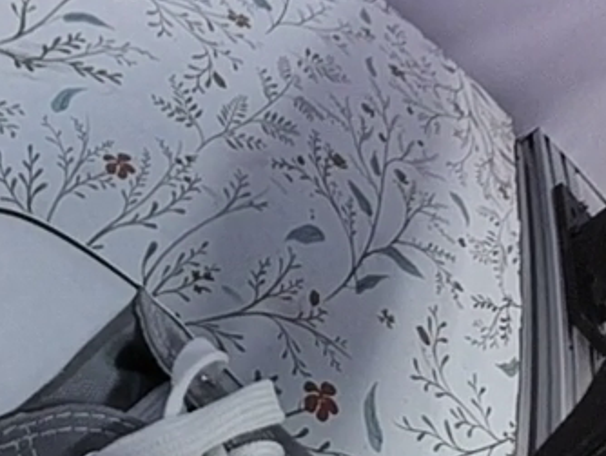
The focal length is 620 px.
Estimate, in the real 3D scene, the distance from point 318,169 to point 503,255.
Approximately 16.6 centimetres
Estimate, in the real 3D scene, the distance from point 104,102 to point 245,297.
Approximately 10.4 centimetres
Estimate, in the real 3D scene, the distance from point 20,24 to point 57,89.
Approximately 4.4 centimetres
